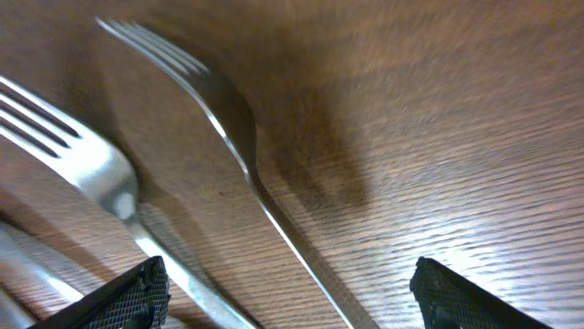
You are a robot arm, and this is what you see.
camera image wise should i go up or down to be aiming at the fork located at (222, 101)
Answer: The answer is up.
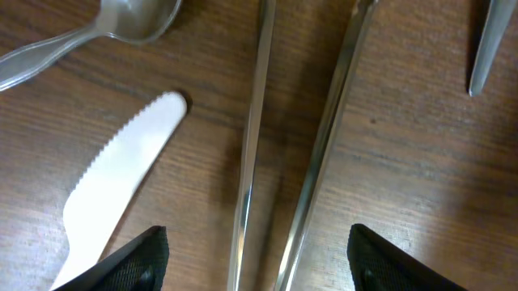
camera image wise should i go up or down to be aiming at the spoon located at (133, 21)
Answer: The answer is up.
